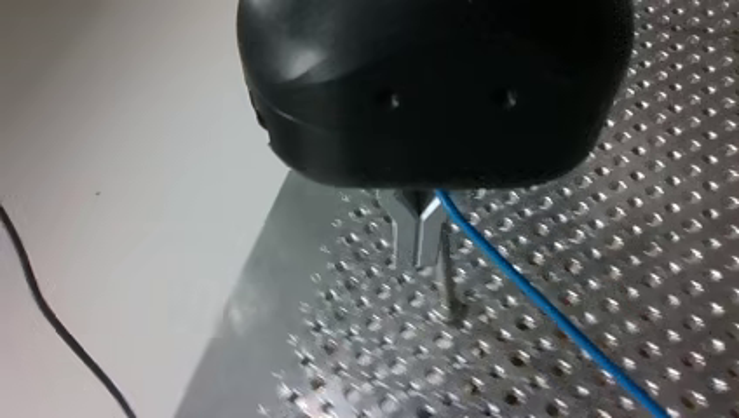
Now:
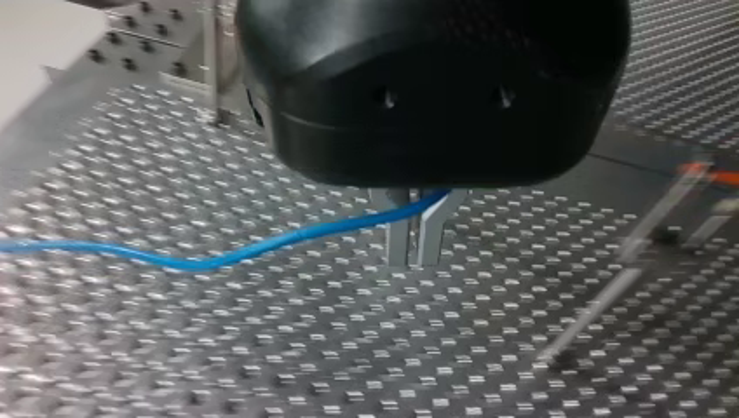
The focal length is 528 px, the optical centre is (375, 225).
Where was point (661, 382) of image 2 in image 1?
out of view
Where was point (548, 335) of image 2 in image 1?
out of view
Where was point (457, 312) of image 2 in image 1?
out of view
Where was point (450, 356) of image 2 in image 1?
out of view
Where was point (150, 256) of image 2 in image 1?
hidden
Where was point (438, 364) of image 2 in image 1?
out of view
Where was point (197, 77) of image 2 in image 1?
out of view
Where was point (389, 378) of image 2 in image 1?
out of view
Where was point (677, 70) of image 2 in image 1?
out of view
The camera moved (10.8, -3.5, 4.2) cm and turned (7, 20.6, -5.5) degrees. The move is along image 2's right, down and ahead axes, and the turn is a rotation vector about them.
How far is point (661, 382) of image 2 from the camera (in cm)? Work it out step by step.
Same point in image 1: out of view, so can't triangulate
Depth by eye: about 34.2 cm
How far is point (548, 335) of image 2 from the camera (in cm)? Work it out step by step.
Same point in image 1: out of view, so can't triangulate
Depth by eye: about 34.9 cm
